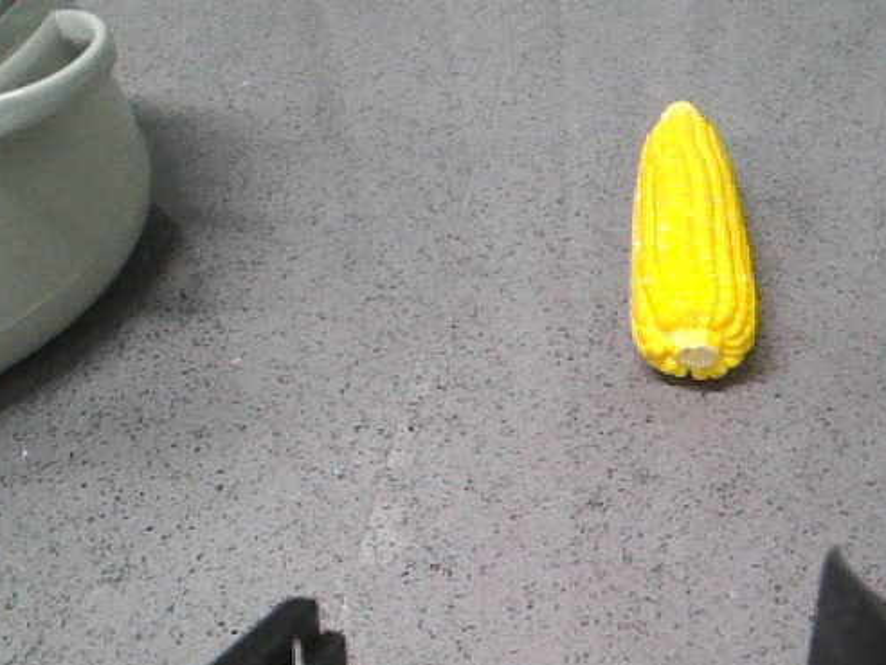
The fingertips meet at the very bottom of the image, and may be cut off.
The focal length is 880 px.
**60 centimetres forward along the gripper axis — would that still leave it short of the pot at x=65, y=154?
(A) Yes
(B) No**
(B) No

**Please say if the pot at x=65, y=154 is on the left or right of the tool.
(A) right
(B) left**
(B) left

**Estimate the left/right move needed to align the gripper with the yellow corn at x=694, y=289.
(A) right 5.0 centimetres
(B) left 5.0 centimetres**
(A) right 5.0 centimetres

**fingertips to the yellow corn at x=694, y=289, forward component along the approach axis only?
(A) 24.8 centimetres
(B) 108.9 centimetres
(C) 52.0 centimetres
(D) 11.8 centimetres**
(A) 24.8 centimetres

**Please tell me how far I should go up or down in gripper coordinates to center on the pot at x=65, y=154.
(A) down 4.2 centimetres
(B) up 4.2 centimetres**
(B) up 4.2 centimetres

